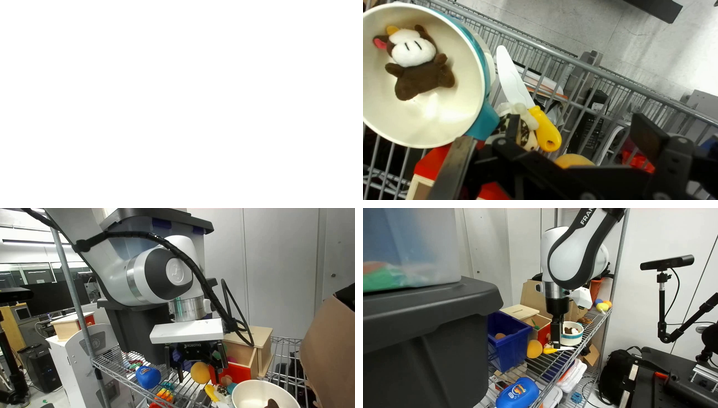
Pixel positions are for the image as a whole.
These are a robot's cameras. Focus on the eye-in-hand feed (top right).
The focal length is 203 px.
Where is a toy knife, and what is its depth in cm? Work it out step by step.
Pixel: (512, 79)
Edge pixels: (496, 58), (555, 150)
Span in pixels = √((555 − 496)² + (150 − 58)²) = 109 px
Actual span ≈ 12.3 cm
Distance = focal length × actual span / span in pixels = 203 × 12.3 / 109 = 22.9 cm
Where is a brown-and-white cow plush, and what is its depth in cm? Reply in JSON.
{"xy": [417, 62], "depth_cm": 19.2}
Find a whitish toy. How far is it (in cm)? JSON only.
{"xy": [527, 117], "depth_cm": 21.6}
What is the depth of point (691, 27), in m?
0.887
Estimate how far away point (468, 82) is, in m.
0.224
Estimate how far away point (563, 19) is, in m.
0.895
